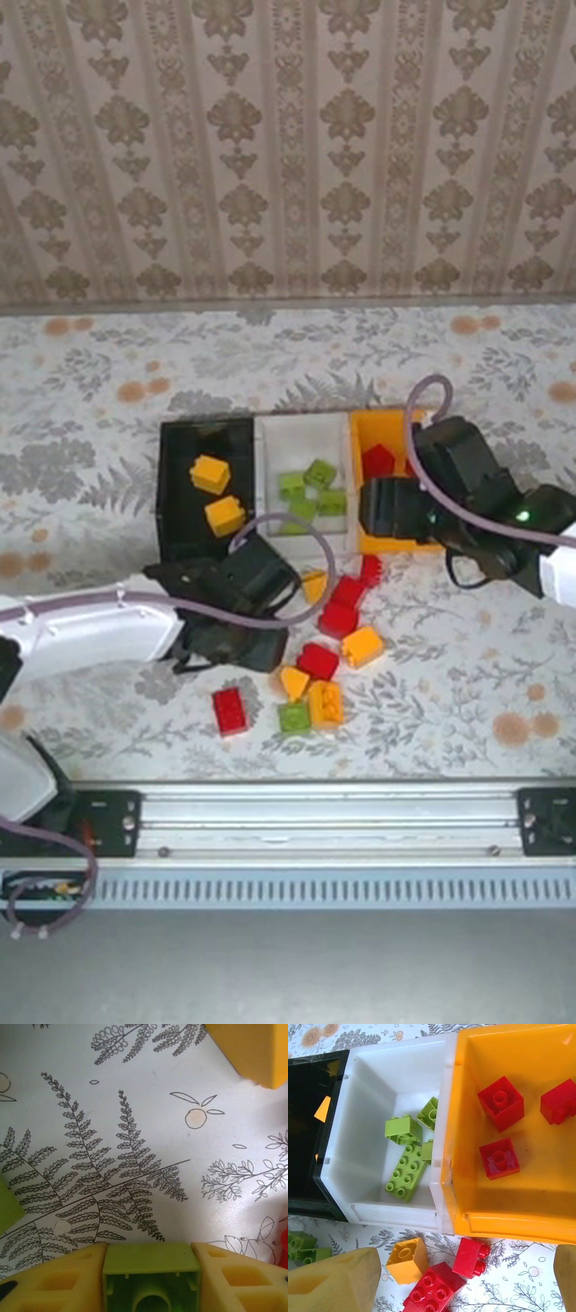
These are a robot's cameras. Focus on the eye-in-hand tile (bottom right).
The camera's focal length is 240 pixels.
Query: How much distance lies between the orange-yellow lego at pixel (407, 1260) and the orange container at pixel (535, 1225), point to point? Answer in cm. No need to be exact.
Result: They're about 13 cm apart.
Query: Width of the orange-yellow lego at pixel (407, 1260) please. Answer in cm. No need to be exact.
Result: Around 4 cm, I'd say.
Query: how far away is the orange-yellow lego at pixel (407, 1260) from the camera in this shot
Answer in cm. No need to be exact.
Result: 23 cm, roughly.
